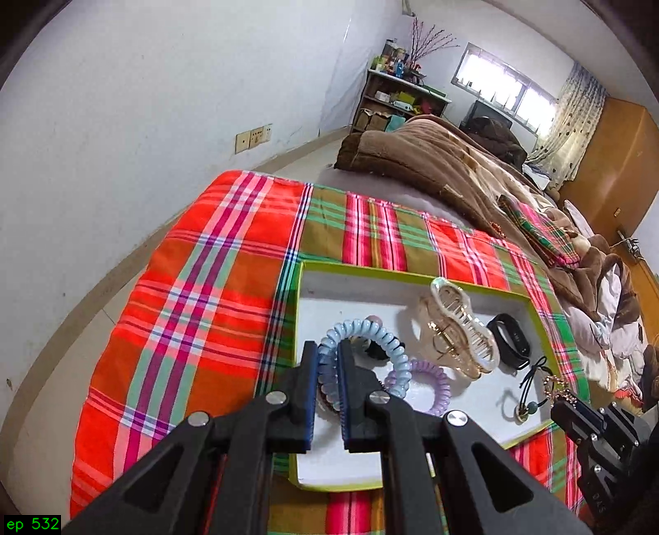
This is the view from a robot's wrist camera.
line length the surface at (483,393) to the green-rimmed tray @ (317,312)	16.5cm
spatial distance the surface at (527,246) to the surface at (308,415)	68.1cm
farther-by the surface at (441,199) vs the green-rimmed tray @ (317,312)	19.8cm
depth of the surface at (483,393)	17.6cm
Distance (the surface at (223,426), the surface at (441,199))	44.7cm
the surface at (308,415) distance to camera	7.2cm
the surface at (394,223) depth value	29.1cm
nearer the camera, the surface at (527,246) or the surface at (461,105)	The surface at (527,246)
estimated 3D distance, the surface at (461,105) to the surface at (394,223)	245.0cm
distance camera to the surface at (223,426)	6.7cm
